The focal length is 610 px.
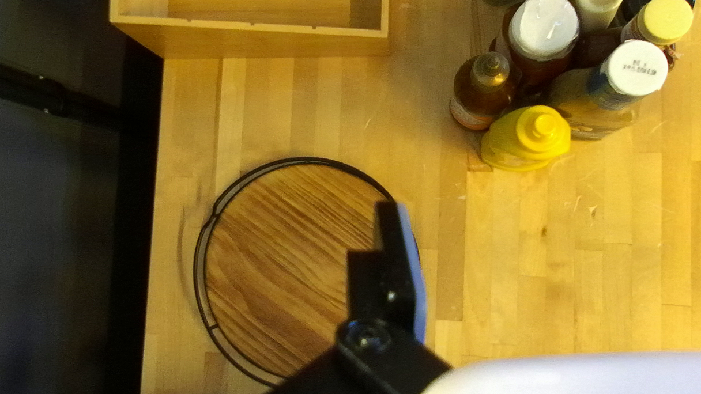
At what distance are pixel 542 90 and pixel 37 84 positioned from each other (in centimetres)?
58.0

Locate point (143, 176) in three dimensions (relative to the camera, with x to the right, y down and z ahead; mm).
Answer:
(-337, -34, 970)

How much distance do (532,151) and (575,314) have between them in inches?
8.32

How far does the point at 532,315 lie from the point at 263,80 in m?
0.391

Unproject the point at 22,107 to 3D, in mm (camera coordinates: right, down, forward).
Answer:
(-388, -106, 698)

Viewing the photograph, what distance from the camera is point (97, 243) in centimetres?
85.1

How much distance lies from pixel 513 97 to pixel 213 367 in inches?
17.06

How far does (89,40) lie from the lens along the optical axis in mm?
831

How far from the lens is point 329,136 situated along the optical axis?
0.680 meters

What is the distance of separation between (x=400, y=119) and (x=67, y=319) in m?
0.508

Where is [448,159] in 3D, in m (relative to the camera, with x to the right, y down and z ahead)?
(0.107, -0.041, 0.664)

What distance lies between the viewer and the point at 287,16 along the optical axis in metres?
0.683

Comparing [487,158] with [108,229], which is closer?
[487,158]

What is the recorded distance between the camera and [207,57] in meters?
0.693

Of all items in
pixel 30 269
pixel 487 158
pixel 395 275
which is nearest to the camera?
pixel 395 275

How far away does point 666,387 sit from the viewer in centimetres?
7.8

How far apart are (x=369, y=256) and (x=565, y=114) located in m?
0.474

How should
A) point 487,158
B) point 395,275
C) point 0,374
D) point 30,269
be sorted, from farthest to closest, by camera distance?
1. point 30,269
2. point 0,374
3. point 487,158
4. point 395,275

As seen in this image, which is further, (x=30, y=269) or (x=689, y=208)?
(x=30, y=269)

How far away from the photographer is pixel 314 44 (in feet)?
2.076

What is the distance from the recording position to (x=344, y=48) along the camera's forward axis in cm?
64.4

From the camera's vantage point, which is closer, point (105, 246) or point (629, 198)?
point (629, 198)

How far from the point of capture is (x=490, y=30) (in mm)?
667
